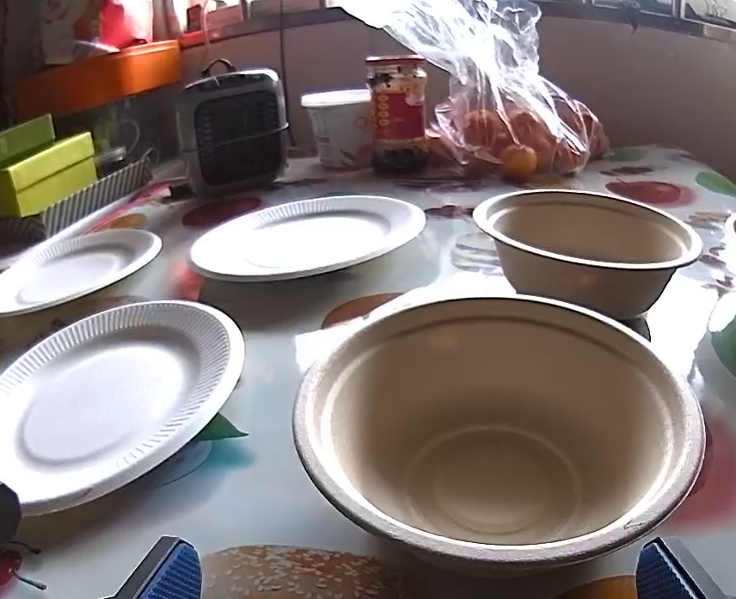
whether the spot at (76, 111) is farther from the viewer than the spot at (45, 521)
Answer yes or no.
yes

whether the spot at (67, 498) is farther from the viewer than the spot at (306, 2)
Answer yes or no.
no

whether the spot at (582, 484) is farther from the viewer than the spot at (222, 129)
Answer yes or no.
no

